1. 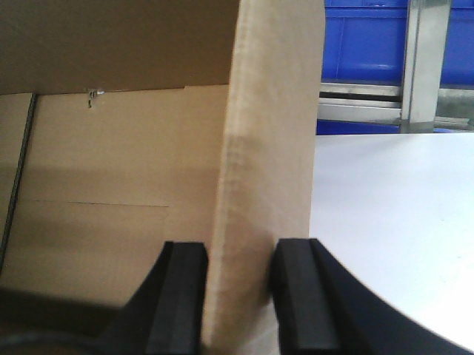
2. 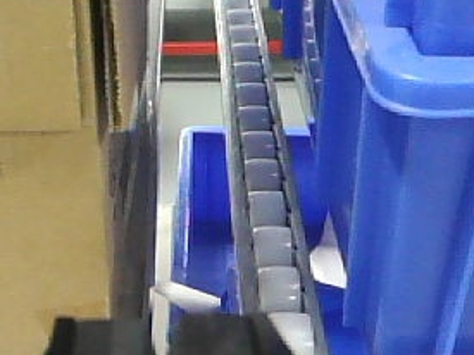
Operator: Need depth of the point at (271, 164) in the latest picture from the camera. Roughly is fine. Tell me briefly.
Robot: Around 58 cm.
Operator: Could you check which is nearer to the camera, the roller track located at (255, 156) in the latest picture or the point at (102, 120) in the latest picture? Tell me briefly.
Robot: Looks like the point at (102, 120) in the latest picture.
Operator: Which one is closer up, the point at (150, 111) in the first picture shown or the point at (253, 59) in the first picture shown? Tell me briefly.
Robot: That's the point at (253, 59) in the first picture shown.
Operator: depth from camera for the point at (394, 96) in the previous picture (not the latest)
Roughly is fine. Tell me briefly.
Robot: It's 65 cm away.
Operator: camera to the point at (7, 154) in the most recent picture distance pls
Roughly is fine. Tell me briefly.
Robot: 31 cm or so.
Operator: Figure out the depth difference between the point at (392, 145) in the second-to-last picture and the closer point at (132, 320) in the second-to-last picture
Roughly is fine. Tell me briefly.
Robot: My estimate is 52 cm.
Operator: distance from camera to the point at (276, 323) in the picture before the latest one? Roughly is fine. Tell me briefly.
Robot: 12 cm or so.
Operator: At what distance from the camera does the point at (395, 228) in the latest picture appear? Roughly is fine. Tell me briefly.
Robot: Approximately 35 cm.
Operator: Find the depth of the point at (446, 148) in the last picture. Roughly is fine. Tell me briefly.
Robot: The depth is 32 cm.
